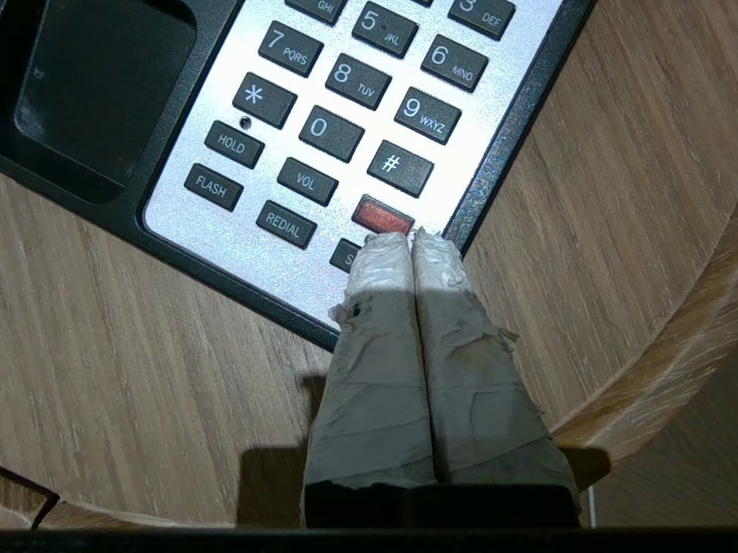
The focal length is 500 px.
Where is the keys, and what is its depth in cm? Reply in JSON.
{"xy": [334, 138], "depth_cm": 12.8}
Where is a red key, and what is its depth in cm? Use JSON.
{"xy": [382, 216], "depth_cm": 12.9}
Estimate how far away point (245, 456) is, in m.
0.153
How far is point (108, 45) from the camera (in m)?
0.140
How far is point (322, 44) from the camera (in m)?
0.129
